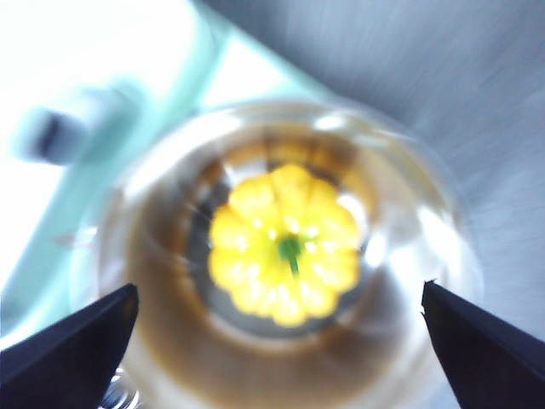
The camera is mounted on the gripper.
Can you tell whether the yellow pumpkin at (286, 247) is broader than 0.04 m? Answer yes or no.

Yes

Give me the depth of the yellow pumpkin at (286, 247). (in m)

0.189

